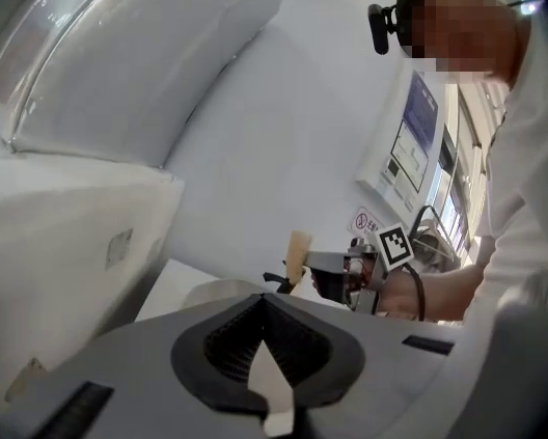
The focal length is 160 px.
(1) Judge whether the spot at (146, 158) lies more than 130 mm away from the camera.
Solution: Yes.
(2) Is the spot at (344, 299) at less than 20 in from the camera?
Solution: Yes.
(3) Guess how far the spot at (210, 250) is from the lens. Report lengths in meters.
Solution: About 0.472 m.
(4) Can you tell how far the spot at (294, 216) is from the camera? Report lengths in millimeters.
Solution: Around 529 mm.
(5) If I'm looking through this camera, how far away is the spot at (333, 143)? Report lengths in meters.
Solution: Approximately 0.507 m.
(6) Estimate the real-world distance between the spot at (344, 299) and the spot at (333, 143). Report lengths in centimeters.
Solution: 49.1 cm
